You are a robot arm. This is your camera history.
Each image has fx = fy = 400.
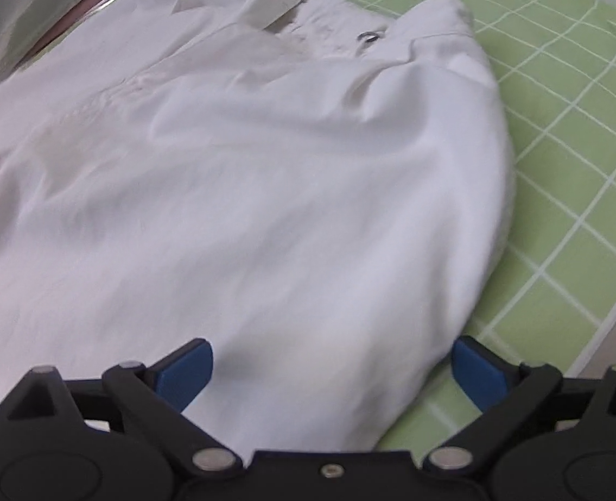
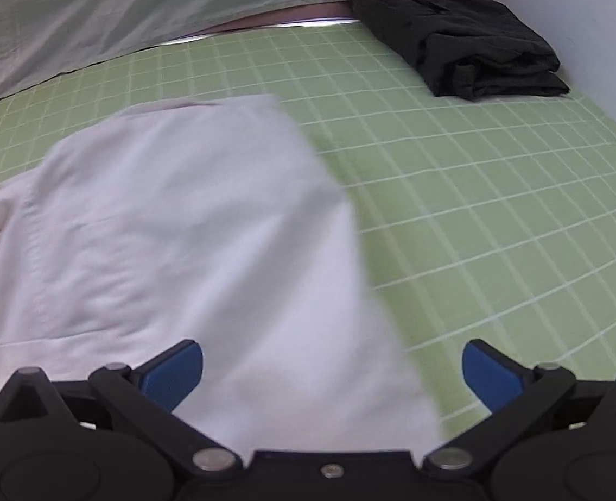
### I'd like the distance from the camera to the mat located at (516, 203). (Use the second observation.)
0.309 metres

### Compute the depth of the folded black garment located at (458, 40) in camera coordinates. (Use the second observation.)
0.388 metres

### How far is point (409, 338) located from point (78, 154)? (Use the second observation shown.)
0.230 metres

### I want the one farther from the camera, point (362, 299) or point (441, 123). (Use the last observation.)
Point (441, 123)

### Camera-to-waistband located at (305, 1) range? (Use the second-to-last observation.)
0.289 metres

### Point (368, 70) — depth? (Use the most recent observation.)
0.447 metres

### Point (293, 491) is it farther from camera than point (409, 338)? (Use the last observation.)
No

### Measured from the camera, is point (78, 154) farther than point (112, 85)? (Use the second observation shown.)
No

